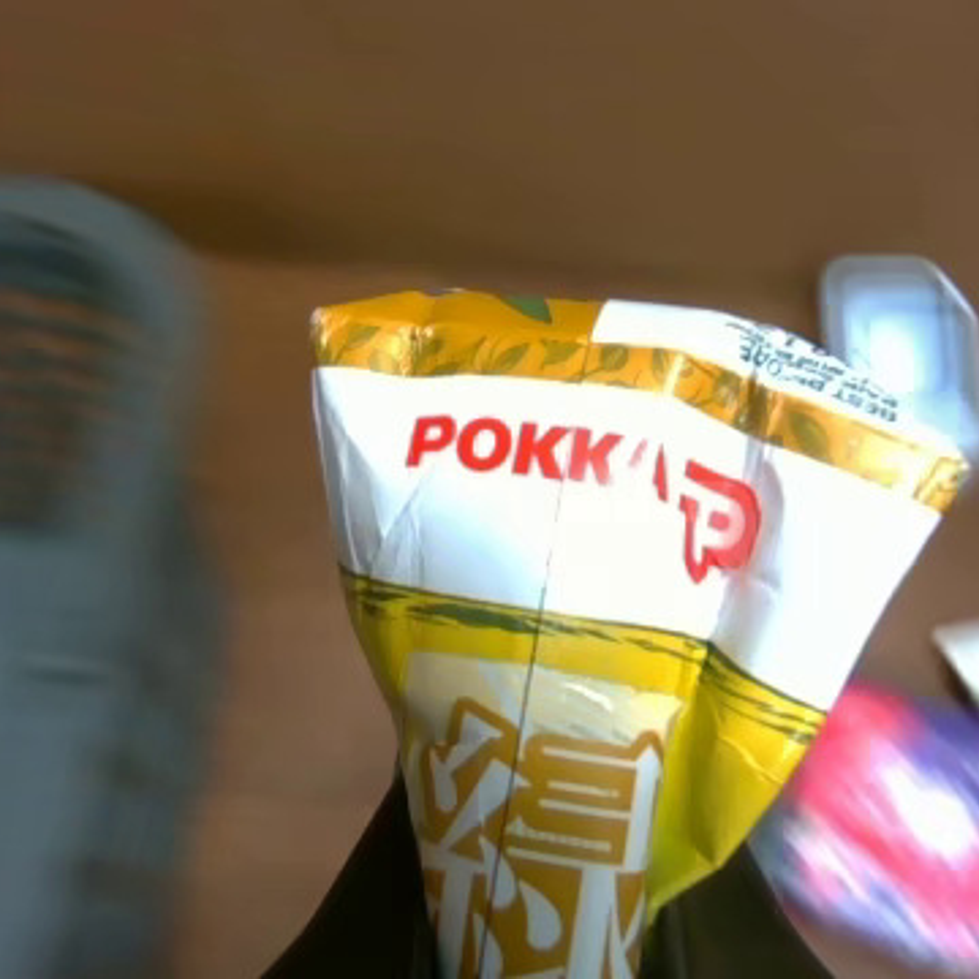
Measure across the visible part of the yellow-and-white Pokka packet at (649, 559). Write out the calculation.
Real size ≈ 4.6 cm
Edge pixels: (649, 305), (649, 925)
Apparent size = 925 - 305 = 620 px
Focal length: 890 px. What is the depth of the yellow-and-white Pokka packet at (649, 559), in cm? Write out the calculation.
Distance from the camera = focal length × real size / apparent size = 890 × 4.6 / 620 = 6.6 cm
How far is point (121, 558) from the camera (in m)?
0.273
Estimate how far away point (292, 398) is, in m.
0.620
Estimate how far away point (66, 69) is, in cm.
54.5
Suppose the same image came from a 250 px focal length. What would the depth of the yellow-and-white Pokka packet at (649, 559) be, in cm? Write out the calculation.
Distance from the camera = focal length × real size / apparent size = 250 × 4.6 / 620 = 1.9 cm
